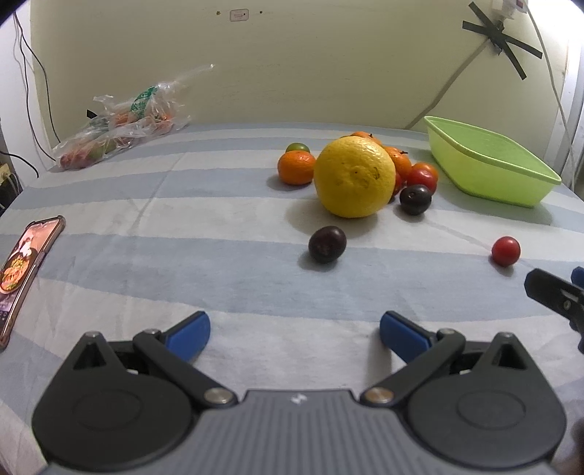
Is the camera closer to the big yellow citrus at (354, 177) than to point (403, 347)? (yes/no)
no
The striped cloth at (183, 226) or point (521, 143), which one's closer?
the striped cloth at (183, 226)
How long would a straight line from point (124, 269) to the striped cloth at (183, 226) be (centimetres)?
6.2 cm
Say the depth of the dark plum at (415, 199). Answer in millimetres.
215 mm
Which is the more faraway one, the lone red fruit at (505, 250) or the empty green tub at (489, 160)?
the empty green tub
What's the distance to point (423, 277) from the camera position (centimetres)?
17.5 cm
